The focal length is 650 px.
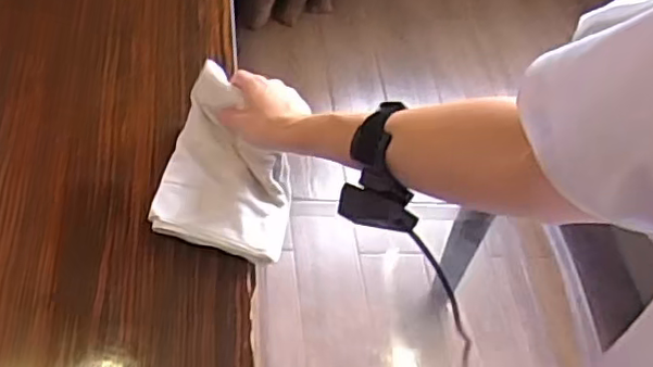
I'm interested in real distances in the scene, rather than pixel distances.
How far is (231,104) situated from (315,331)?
92.9 cm

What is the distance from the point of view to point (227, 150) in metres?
0.727

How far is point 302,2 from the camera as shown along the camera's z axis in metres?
1.932

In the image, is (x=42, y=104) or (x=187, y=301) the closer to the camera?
(x=187, y=301)

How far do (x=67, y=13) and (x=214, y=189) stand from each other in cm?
39.8

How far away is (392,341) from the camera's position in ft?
5.061

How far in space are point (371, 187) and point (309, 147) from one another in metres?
0.073

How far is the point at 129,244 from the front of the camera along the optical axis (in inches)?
26.31

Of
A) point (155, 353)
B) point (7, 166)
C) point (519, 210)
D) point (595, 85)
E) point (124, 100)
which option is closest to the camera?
point (595, 85)

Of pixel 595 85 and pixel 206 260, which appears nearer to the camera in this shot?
pixel 595 85

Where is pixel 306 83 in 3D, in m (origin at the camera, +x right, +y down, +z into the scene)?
(-0.068, -0.310, 2.034)

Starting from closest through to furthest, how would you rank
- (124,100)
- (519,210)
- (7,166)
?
(519,210), (7,166), (124,100)

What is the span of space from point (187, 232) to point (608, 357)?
419 mm

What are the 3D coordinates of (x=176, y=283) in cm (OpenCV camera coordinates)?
(-15.2, 10.3, 64.9)

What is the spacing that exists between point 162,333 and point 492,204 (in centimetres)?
32.2

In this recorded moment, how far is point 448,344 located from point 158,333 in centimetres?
98.4

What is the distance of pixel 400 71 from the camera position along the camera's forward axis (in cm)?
212.5

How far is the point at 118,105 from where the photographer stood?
76.2 centimetres

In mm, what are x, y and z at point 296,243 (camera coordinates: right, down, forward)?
(-77, 138, 1526)

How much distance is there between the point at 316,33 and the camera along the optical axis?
197.4cm

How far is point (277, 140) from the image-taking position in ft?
2.074

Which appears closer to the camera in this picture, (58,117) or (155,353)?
(155,353)

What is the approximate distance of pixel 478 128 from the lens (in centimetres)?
48.7
